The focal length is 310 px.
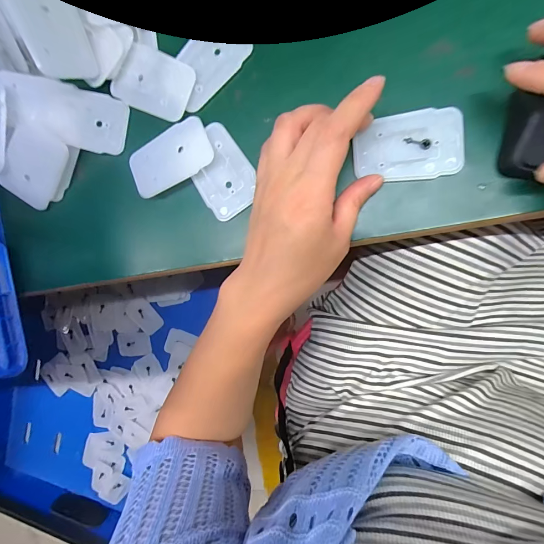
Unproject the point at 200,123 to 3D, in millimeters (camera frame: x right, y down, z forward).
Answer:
(-55, -115, 243)

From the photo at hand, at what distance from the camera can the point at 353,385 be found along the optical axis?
0.32 metres

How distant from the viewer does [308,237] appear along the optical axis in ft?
0.59

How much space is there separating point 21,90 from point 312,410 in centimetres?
40.8

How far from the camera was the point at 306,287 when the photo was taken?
0.20m

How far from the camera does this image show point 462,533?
0.17 metres

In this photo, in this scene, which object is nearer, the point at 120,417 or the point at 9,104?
the point at 9,104

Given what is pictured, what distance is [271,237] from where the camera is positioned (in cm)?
19.3

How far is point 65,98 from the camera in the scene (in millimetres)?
254

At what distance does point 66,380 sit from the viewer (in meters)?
0.62

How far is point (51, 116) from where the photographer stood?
25.2cm

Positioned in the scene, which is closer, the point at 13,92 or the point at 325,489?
the point at 325,489

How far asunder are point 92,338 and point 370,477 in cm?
57.8

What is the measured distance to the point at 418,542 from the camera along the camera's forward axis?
17.2 cm

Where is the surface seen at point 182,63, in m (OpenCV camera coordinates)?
(-0.068, -0.159, 0.241)

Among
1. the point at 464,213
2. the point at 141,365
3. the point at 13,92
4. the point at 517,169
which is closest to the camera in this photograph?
the point at 517,169

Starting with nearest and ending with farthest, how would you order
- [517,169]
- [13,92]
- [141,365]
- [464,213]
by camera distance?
[517,169] → [464,213] → [13,92] → [141,365]

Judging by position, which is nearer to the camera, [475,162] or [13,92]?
[475,162]

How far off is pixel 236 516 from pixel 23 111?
34.6 cm

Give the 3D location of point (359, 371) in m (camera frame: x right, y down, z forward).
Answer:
(0.088, 0.100, 0.318)

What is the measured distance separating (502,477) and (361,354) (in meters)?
0.14

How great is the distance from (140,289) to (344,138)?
50.1 cm

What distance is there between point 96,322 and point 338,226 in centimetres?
56.3
